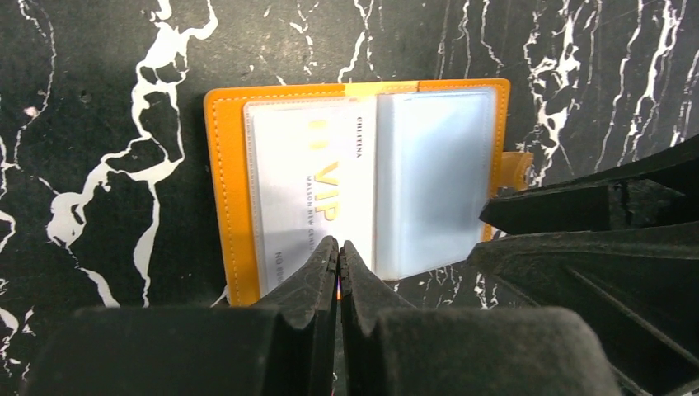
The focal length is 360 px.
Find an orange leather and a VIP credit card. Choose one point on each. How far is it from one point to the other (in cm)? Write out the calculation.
Orange leather: pixel (227, 99), depth ≈ 13.0 cm
VIP credit card: pixel (311, 136), depth ≈ 14.6 cm
Gap in the image plane ≈ 3.2 cm
Depth gap = 14.6 - 13.0 = 1.6 cm
Total distance = √(gap in the image plane² + depth gap²) = √(3.2² + 1.6²) = 3.6 cm
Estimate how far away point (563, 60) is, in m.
0.21
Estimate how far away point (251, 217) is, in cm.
14.6
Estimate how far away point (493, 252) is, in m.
0.15
